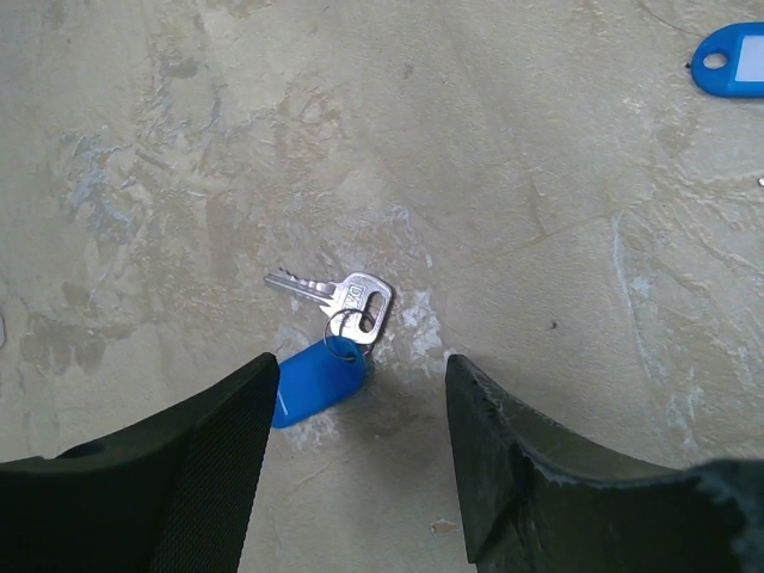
Q: Is your hand currently to the left of the blue tag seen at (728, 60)?
A: Yes.
Q: Keeping the silver key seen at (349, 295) where it is, which way must the blue tag be moved to reach it, right or left?
A: Left.
Q: To drag the silver key across to the blue tag, does it go up or down in the image?
A: Up.
